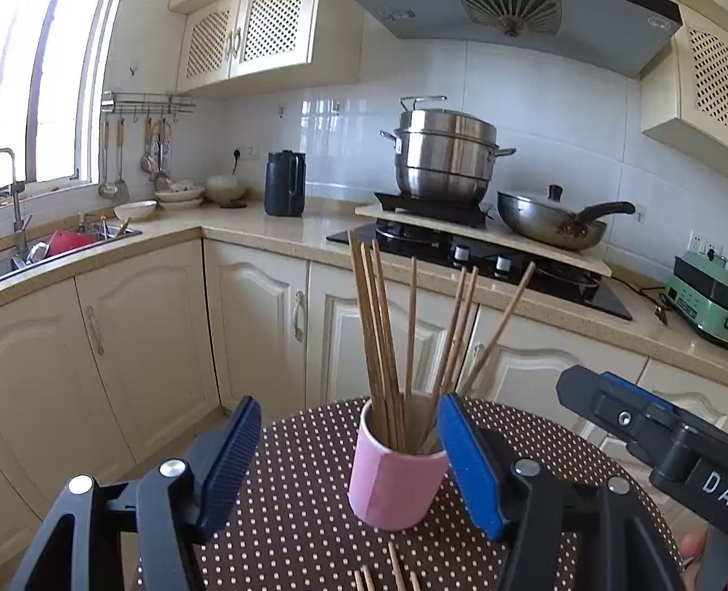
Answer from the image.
the brown tablecloth seen at (291, 551) camera depth: 21.8cm
estimated depth of the pink cup: 22.1cm
estimated depth of the surface at (349, 314): 79.4cm
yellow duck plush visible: No
